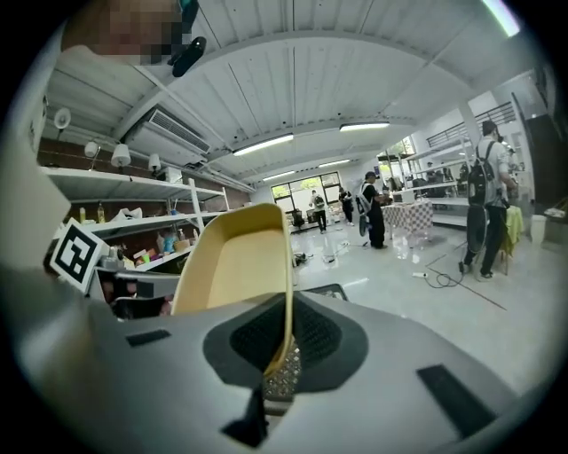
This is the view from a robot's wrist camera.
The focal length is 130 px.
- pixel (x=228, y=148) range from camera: 2.15 meters
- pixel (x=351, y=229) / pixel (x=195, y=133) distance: 5.07 meters
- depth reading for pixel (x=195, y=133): 1.81 meters
